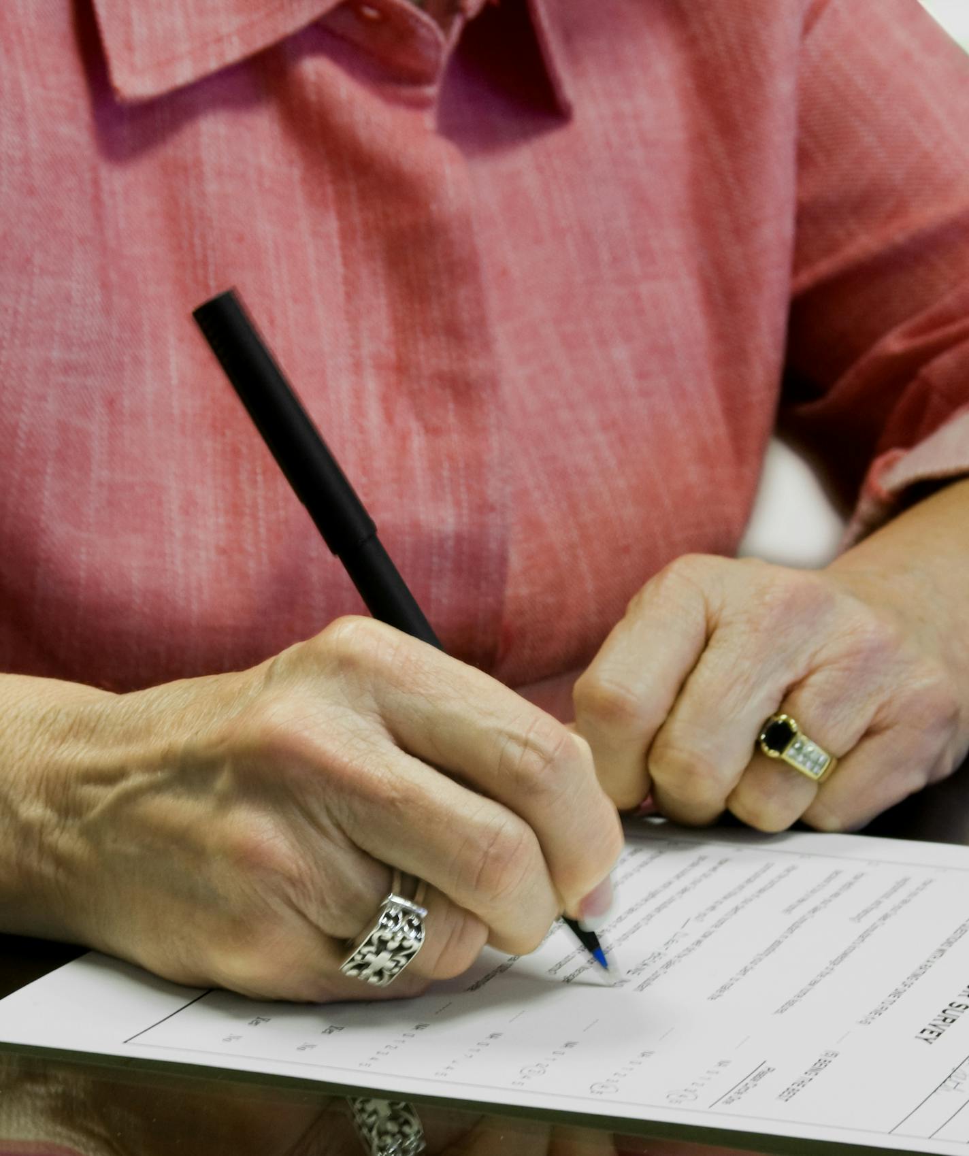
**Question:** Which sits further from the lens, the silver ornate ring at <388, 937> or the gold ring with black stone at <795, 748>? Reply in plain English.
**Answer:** The gold ring with black stone is further.

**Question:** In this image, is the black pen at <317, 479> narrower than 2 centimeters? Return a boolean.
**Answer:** true

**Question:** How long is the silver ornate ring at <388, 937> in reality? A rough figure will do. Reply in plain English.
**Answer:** Somewhere around 2 centimeters.

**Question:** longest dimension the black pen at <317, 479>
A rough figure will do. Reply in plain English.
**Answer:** Roughly 14 centimeters at its longest.

